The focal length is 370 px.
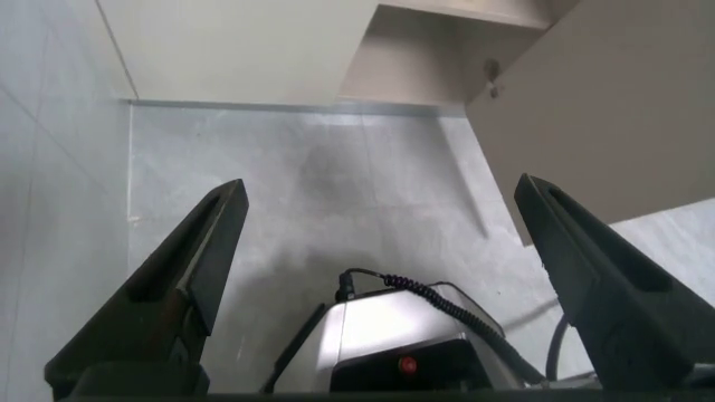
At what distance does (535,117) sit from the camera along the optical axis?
2.500 feet

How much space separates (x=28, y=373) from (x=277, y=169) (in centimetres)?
60.0

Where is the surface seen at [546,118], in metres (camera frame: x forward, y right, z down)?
(0.739, 0.395, -0.191)

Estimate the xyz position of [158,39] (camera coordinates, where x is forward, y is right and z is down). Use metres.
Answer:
(0.560, -0.313, -0.272)

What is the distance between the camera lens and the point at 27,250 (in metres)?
0.375

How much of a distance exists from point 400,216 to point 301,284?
0.312 meters

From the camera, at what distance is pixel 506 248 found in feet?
3.365

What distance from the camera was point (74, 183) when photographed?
488 millimetres

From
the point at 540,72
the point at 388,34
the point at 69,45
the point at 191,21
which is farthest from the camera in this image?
the point at 388,34

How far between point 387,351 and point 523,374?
0.867ft

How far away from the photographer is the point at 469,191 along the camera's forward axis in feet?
3.423

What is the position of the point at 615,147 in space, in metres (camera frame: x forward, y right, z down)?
(0.631, 0.461, -0.113)

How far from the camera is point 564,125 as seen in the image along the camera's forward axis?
70.8cm

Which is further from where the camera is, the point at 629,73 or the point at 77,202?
the point at 629,73

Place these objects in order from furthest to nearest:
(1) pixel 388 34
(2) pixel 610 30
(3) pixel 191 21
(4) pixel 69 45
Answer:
(1) pixel 388 34 > (2) pixel 610 30 > (3) pixel 191 21 > (4) pixel 69 45

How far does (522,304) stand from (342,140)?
0.667 meters

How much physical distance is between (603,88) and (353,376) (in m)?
0.663

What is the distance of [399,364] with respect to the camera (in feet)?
1.899

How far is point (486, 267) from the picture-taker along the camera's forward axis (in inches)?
38.83

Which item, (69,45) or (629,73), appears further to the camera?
(629,73)

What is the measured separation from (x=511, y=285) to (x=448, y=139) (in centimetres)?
45.5

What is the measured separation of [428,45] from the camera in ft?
3.125

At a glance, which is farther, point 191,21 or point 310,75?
point 310,75
